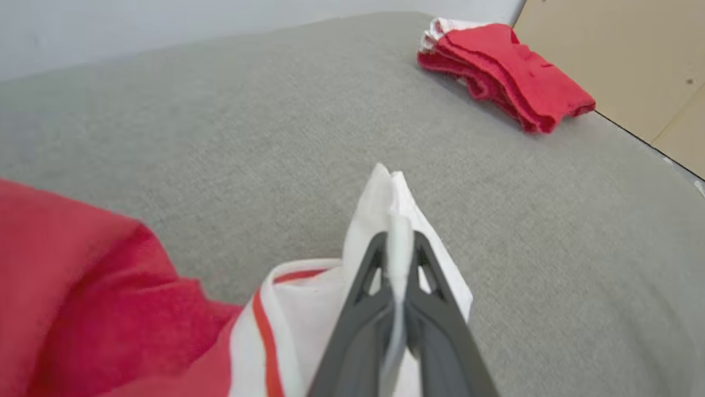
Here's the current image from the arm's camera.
What's the depth to the point at (522, 138)? Looks like 0.358 m.
Depth check: is the point at (521, 256) in front of the point at (609, 212) from the camera's point of view? Yes
If you measured from the camera, would the point at (622, 86) or the point at (537, 358) be closer? The closer one is the point at (537, 358).
Tell me the distance from the viewpoint to the point at (507, 266). About 0.237 m from the camera.
